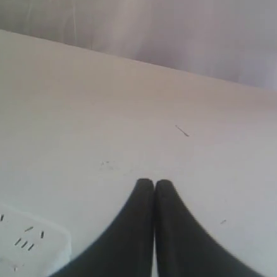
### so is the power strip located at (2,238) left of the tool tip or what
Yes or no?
Yes

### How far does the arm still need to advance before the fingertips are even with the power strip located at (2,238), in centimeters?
Close to 8.4 centimeters.

